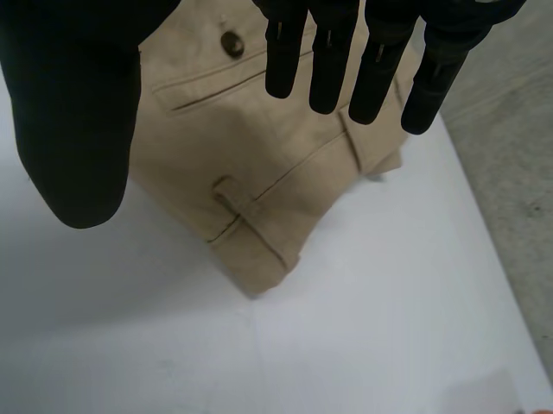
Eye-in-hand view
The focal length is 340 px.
From the camera, how far is point (130, 321), in m?

0.136

Is point (483, 330) nearer the camera than point (85, 385) is? (Y/N)

N.

At what distance from the camera does point (238, 329) appear, in m?

0.169

